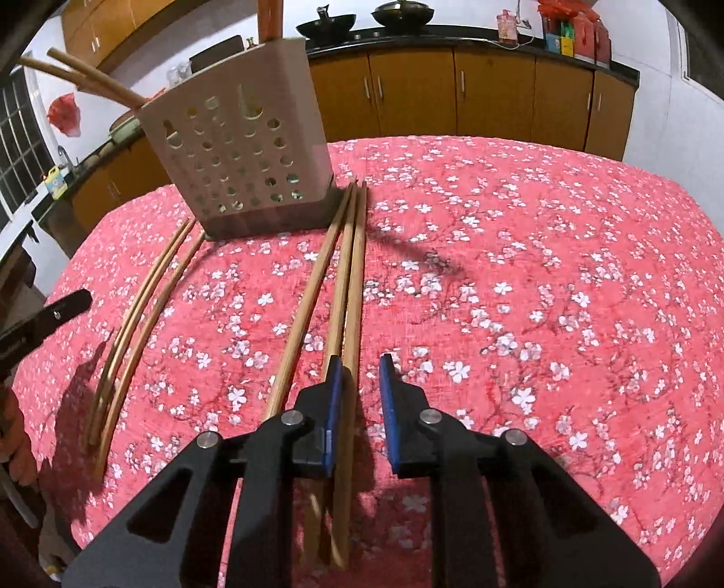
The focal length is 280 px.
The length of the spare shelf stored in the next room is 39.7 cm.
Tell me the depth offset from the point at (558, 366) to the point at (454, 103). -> 90.5 centimetres.
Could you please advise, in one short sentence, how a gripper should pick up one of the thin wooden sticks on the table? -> Close the jaws gently around the middle of a single stick and lift it slowly.
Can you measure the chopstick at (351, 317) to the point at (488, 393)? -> 8.0 centimetres.
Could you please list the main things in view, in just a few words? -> Chopsticks, perforated holder, floral tablecloth, grippers, pans, cabinets
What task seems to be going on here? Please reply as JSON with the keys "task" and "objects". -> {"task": "picking up chopsticks, likely to put them in the holder", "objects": ["chopsticks", "perforated holder"]}
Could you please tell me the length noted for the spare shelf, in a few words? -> 39.7 cm
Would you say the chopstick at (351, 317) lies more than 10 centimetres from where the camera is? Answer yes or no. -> Yes.
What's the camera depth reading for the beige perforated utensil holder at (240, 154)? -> 16.2 centimetres.
